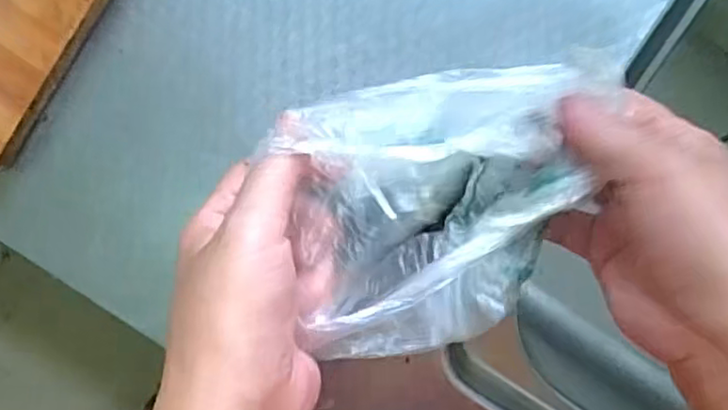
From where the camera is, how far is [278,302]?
0.237 m

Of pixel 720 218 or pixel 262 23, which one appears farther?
pixel 262 23

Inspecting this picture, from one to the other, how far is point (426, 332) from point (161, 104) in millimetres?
200

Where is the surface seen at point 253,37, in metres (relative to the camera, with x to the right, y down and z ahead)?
(-0.061, -0.093, 0.368)

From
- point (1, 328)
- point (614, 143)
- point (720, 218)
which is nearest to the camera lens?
point (720, 218)

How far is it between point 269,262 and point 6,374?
3.582ft

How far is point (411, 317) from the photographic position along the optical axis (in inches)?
11.04

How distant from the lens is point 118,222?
37.5 centimetres

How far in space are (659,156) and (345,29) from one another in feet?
0.615

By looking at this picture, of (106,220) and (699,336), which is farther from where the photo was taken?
(106,220)

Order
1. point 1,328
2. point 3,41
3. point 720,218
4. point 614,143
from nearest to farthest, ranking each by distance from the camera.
point 720,218
point 614,143
point 3,41
point 1,328

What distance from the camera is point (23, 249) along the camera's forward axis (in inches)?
14.92

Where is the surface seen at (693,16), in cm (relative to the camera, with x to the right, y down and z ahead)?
(18.8, -10.7, 37.9)

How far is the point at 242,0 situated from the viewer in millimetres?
366

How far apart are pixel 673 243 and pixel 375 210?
0.110 m

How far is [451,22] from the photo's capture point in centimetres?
36.0

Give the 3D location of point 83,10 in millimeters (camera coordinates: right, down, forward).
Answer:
(-145, -100, 344)

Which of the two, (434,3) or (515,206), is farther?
(434,3)

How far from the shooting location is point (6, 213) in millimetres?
378

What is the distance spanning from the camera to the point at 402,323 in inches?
11.07

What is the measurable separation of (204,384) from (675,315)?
16.8 cm

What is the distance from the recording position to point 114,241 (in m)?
0.375
